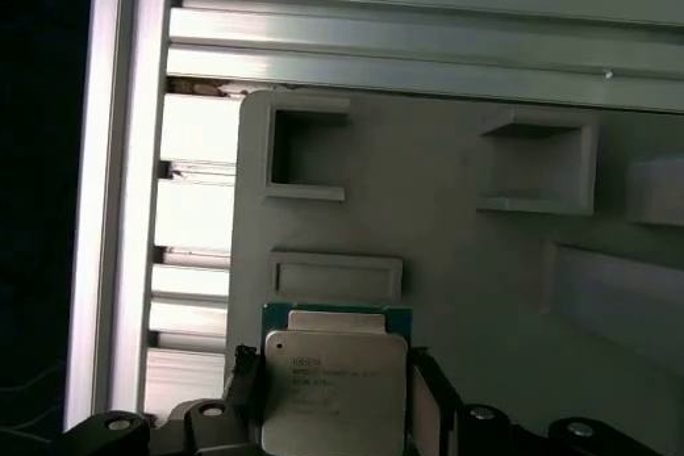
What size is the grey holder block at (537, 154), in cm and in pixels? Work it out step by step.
Physical span ≈ 3.8 cm
Edge pixels: (534, 212), (540, 110)
Apparent span = sqrt((540 - 534)^2 + (212 - 110)^2) = 102 px
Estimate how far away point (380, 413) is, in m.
0.151
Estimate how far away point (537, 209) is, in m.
0.193
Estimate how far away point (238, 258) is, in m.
0.234
